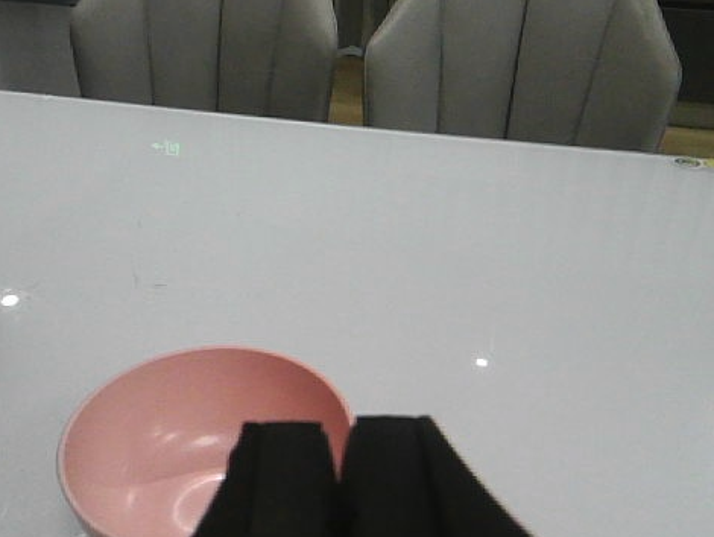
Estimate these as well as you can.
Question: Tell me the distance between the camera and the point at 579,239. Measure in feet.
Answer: 2.2 ft

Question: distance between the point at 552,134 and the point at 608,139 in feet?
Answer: 0.3 ft

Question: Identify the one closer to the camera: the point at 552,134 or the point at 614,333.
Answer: the point at 614,333

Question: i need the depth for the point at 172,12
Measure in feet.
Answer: 4.4 ft

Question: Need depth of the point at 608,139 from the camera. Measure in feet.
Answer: 4.0 ft

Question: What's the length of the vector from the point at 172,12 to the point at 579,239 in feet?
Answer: 3.1 ft

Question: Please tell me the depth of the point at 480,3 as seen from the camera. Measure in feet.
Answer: 4.1 ft

